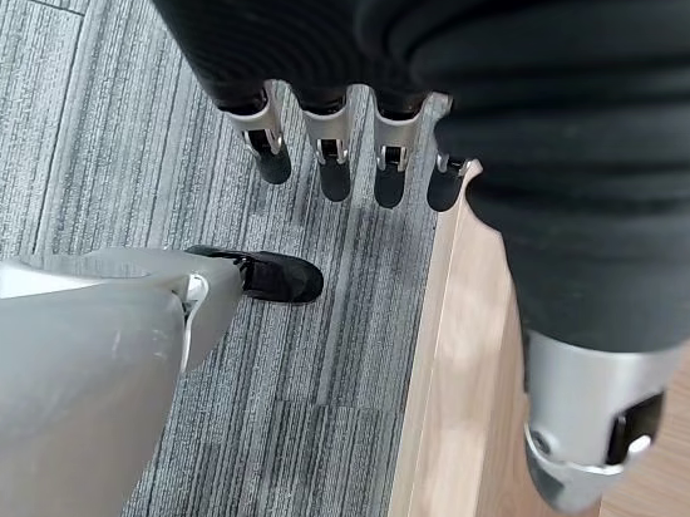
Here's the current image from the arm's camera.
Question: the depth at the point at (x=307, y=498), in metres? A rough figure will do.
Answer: That's 0.56 metres.

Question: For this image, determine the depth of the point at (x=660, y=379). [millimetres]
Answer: It's about 65 millimetres away.

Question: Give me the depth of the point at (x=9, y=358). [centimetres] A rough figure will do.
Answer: 11 centimetres from the camera.

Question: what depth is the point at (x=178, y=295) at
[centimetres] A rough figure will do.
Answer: The camera is 26 centimetres from the point at (x=178, y=295).

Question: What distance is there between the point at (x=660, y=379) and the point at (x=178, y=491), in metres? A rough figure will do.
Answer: About 0.61 metres, straight-line.

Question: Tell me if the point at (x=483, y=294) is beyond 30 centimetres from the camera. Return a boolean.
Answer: true

